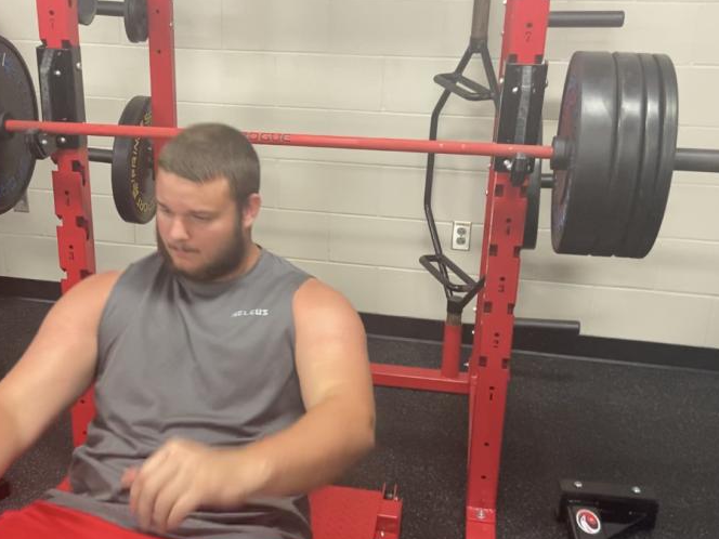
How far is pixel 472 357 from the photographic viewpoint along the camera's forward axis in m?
2.58

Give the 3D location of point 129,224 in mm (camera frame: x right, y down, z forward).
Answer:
(-913, -179, 3188)

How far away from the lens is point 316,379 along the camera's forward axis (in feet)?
4.39

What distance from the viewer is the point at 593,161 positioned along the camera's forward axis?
1.51 meters

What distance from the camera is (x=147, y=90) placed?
2.98 m

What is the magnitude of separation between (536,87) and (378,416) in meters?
1.26

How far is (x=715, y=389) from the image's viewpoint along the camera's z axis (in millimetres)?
2938

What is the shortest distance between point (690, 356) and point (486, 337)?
4.75ft

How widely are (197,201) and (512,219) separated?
0.79m

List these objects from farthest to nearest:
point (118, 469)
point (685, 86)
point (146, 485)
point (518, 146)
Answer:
1. point (685, 86)
2. point (518, 146)
3. point (118, 469)
4. point (146, 485)

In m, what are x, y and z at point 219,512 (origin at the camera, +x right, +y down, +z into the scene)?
(-0.22, 0.39, 1.29)

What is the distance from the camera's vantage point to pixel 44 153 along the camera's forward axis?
6.10 feet

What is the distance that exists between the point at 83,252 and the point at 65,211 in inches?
4.3

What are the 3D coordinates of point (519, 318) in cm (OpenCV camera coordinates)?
(51, 16, 270)

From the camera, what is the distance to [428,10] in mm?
2729

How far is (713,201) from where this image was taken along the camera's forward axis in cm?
284

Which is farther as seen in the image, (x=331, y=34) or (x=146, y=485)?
(x=331, y=34)

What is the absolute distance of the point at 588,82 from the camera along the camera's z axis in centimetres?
154

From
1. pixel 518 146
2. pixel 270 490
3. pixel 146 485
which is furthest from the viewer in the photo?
pixel 518 146

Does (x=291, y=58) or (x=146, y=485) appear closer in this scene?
(x=146, y=485)

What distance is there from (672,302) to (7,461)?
2387 mm

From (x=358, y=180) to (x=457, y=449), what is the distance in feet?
3.38

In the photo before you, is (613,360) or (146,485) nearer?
(146,485)
